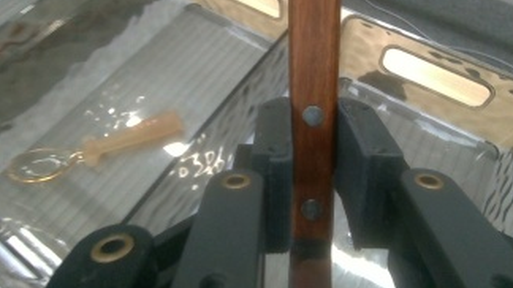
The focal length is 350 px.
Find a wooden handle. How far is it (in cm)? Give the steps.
Pixel: (163, 125)
Edge pixels: (83, 155), (180, 119)
Size in the image = sqrt((180 - 83)^2 + (155 - 119)^2) = 103 px
True size ≈ 7.9 cm
Distance from the camera = focal length * true size / size in the image = 350 * 7.9 / 103 = 26.8 cm
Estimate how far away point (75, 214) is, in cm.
25.6
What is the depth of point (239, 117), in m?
0.25
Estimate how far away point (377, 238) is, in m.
0.07
